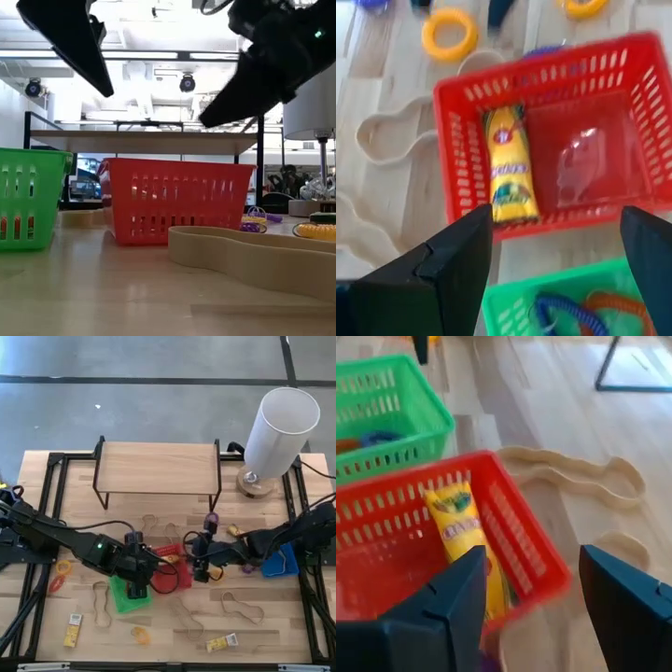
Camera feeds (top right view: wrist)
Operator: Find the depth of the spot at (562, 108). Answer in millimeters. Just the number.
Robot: 245
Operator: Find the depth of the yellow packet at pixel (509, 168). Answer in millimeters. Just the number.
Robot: 208
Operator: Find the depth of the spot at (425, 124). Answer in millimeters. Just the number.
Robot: 275
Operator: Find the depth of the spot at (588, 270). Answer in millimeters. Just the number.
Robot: 168
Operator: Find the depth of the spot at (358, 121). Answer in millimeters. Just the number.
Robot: 292
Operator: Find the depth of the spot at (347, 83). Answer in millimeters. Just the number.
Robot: 303
